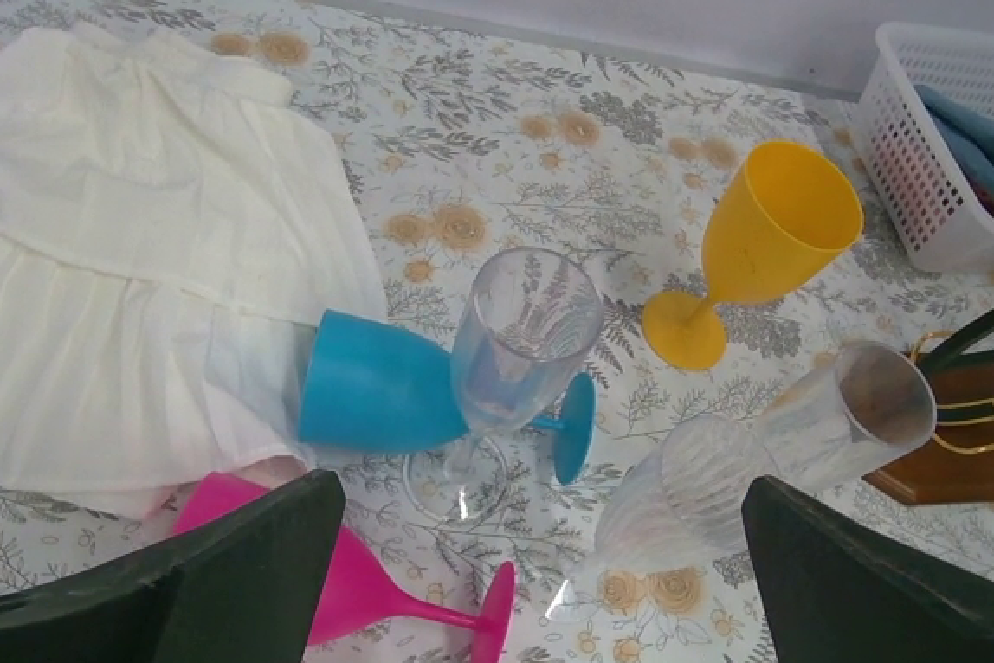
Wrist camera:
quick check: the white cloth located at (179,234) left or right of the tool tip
left

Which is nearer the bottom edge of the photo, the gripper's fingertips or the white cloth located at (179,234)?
the gripper's fingertips

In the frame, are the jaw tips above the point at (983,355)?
no

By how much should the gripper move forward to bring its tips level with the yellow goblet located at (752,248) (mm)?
approximately 252 millimetres

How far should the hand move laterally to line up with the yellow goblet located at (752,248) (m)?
right: 0.127 metres

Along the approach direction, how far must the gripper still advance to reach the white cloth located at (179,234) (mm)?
approximately 257 millimetres

